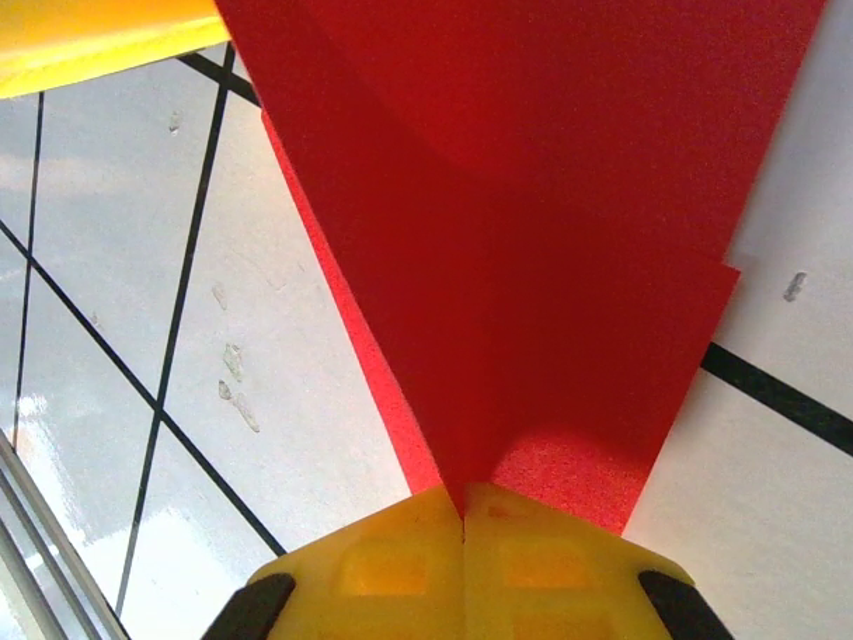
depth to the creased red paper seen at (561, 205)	8.5cm
